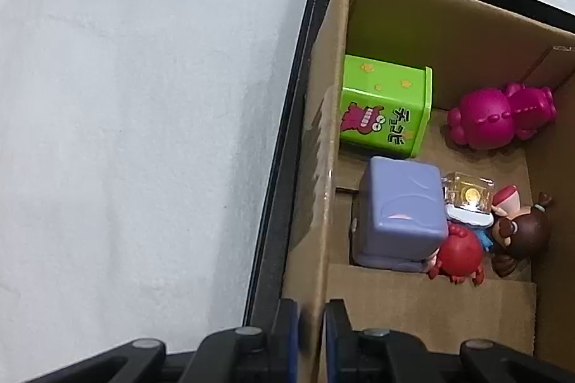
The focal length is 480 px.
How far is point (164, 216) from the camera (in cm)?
26.9
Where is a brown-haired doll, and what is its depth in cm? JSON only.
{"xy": [525, 235], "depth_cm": 24.9}
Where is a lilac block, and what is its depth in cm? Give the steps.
Position in the image: (401, 219)
Edges: (394, 270), (405, 160)
Apparent span = √((405 − 394)² + (270 − 160)²) = 111 px
Actual span ≈ 5.6 cm
Distance = focal length × actual span ÷ apparent span = 480 × 5.6 ÷ 111 = 24.2 cm
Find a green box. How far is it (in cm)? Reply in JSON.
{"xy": [385, 108], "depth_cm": 24.3}
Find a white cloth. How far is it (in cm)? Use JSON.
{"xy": [66, 61], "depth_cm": 29.7}
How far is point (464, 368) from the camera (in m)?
0.089
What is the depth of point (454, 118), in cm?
27.9
